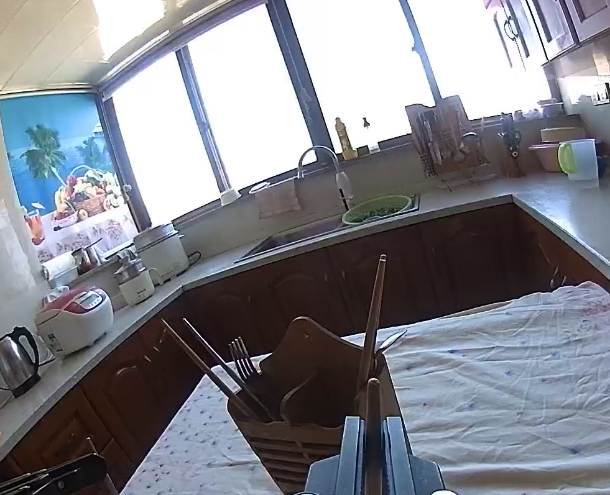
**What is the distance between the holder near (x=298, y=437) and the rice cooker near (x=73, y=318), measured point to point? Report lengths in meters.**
1.24

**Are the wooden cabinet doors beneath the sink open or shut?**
The cabinet doors beneath the sink are shut.

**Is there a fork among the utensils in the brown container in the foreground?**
Yes, there is a fork.

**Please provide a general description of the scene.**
The photograph shows a kitchen with dark wooden cabinets, pale countertops and a row of bright windows above the sink. Several appliances stand on the counter at the left, near a colourful picture of palm trees and fruit. In the foreground, a gripper is positioned by a brown utensil container on a surface covered with a patterned pale cloth.

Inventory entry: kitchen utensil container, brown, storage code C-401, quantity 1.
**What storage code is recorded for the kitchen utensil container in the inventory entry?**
The recorded storage code is C-401.

